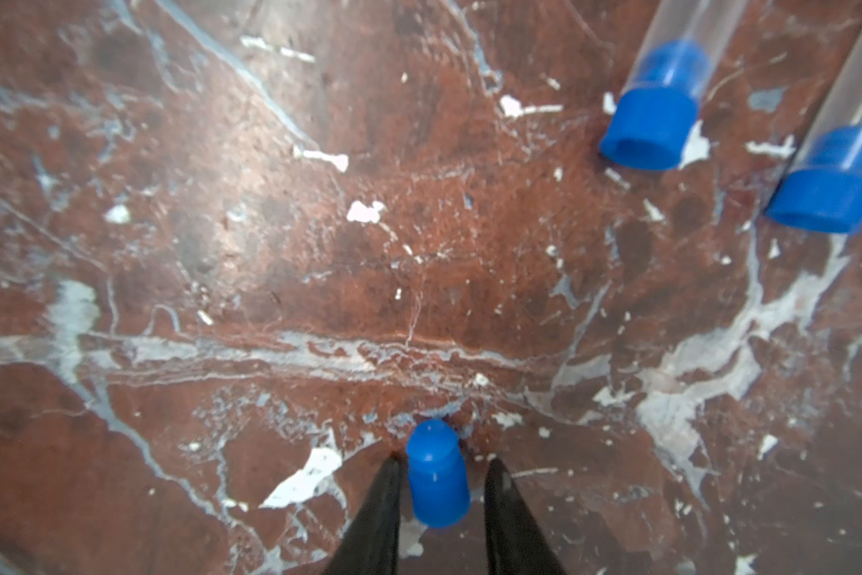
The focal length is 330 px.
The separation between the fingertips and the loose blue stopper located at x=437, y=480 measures 0.009 meters.
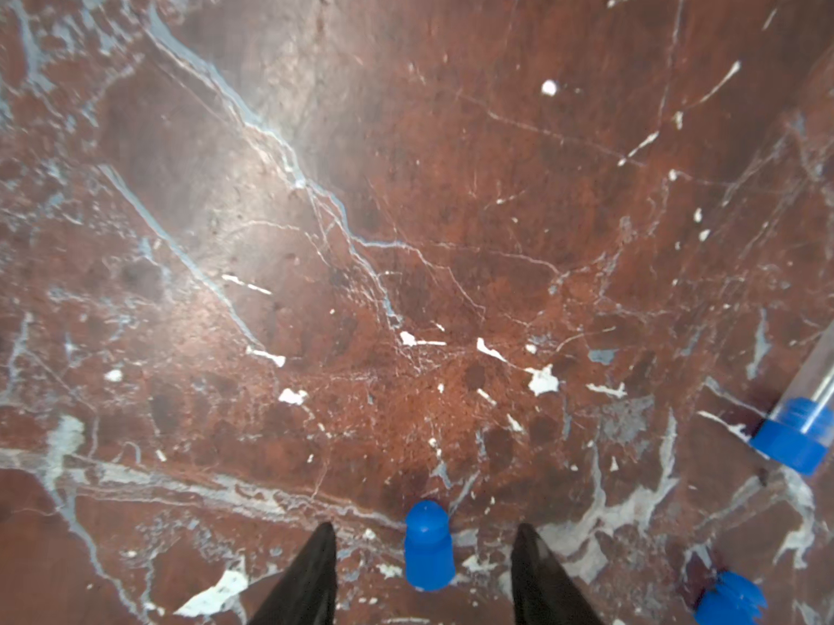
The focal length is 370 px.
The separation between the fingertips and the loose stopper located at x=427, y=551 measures 0.028 meters.
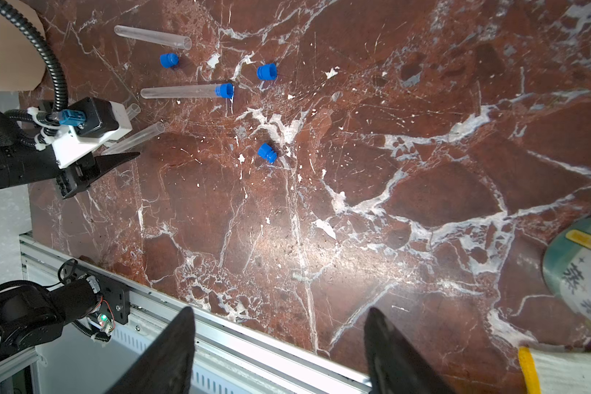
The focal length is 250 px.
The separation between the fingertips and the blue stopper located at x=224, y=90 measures 0.263 meters.
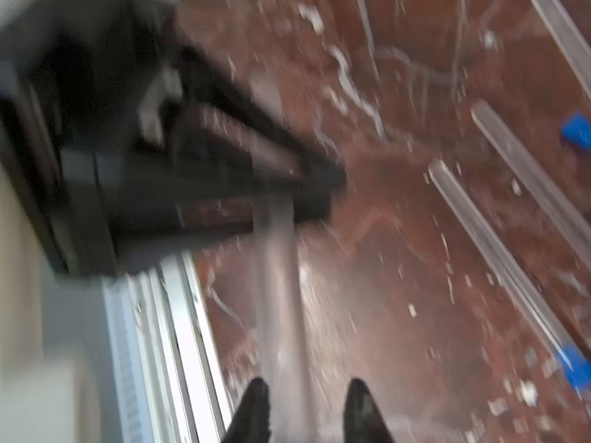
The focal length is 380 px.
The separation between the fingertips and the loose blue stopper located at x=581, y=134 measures 0.264 meters.
